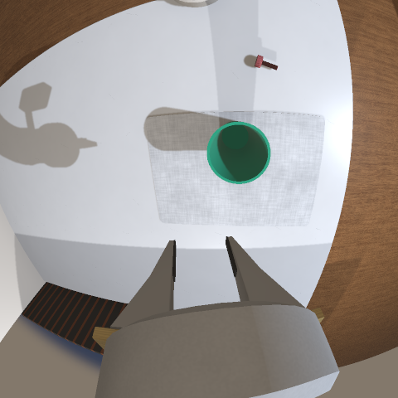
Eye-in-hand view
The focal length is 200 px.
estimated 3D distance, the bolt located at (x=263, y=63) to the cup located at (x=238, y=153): 141mm.
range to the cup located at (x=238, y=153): 293mm.
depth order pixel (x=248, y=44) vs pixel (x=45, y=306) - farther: Pixel (x=45, y=306).
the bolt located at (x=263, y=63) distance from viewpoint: 234mm.
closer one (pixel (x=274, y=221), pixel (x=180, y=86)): Pixel (x=180, y=86).
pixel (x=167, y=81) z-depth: 276mm.
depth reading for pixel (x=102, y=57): 260mm.
